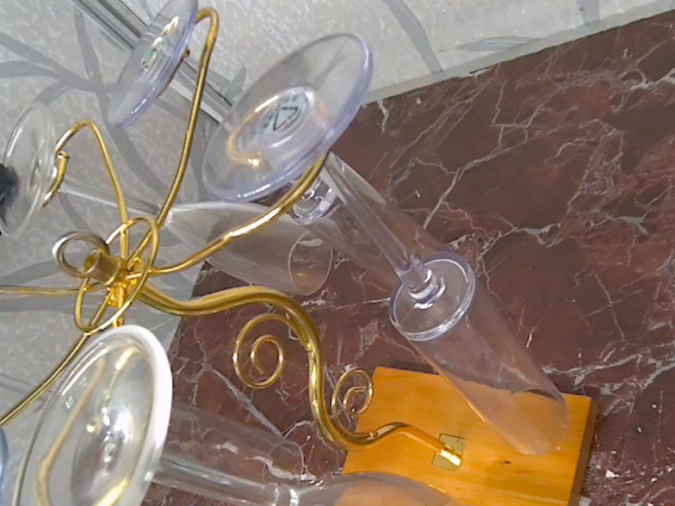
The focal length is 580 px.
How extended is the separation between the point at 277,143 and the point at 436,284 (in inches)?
4.10

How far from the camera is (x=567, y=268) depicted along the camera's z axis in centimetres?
49.0

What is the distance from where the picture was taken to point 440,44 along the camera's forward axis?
2.478 ft

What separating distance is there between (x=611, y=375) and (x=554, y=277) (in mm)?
102

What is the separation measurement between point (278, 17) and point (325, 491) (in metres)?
0.70

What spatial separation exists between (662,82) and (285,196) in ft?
1.54

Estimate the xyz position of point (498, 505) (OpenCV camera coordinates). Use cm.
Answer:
(12.1, 17.7, 40.7)

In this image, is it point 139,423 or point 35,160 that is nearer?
point 139,423

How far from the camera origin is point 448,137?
26.75 inches

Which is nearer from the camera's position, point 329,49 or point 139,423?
point 139,423

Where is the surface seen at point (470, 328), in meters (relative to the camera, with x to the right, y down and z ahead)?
(0.062, 0.034, 0.262)

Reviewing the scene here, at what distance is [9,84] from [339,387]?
1.923 feet

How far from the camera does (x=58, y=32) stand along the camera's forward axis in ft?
2.86

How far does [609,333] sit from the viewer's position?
1.433 ft

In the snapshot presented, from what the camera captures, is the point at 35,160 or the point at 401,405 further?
the point at 401,405

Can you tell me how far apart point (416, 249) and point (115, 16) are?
2.598 ft

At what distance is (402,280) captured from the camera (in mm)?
272

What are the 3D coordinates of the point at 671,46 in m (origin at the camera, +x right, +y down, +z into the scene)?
(0.308, -0.174, 0.534)

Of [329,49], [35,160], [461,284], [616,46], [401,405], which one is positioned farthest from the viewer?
[616,46]

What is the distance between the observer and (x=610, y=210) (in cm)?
49.1

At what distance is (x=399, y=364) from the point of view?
1.855 feet

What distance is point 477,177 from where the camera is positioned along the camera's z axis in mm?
619

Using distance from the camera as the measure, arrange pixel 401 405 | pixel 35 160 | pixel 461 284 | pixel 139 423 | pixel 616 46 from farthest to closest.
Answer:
pixel 616 46, pixel 401 405, pixel 35 160, pixel 461 284, pixel 139 423
